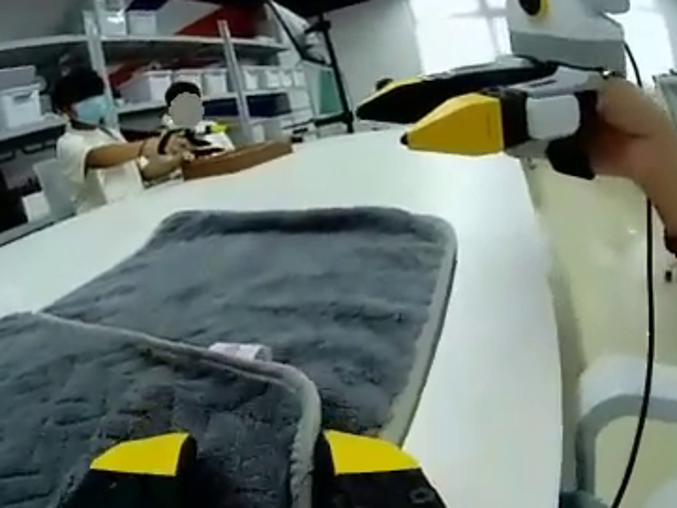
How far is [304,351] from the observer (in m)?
0.192

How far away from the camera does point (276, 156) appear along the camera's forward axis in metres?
1.317

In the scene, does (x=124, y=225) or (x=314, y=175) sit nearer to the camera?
(x=124, y=225)

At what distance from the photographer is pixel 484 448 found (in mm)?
123

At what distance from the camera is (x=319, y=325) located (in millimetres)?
214

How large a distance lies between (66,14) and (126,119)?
3.724ft

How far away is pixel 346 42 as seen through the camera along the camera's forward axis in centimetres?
533.7

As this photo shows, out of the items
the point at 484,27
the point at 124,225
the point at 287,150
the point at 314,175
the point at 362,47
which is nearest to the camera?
the point at 124,225

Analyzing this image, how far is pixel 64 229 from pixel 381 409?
0.951 metres

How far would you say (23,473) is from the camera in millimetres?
106

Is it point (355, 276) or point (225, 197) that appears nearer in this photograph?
point (355, 276)

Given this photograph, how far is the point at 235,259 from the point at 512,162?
0.489m

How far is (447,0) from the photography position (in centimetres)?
464.8

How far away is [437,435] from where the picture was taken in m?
0.133

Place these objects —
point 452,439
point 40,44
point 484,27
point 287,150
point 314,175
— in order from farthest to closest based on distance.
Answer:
point 484,27 → point 40,44 → point 287,150 → point 314,175 → point 452,439

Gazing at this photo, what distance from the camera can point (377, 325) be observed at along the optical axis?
0.676ft

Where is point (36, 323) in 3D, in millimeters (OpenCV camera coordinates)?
(-230, 55, 239)

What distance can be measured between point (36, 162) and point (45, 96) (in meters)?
0.536

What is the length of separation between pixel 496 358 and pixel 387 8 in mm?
6009

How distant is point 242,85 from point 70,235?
316.4cm

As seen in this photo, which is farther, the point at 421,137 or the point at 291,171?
the point at 291,171

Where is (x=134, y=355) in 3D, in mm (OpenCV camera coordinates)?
(-108, 55, 188)

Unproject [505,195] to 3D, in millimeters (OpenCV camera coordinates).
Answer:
(193, -65, 423)
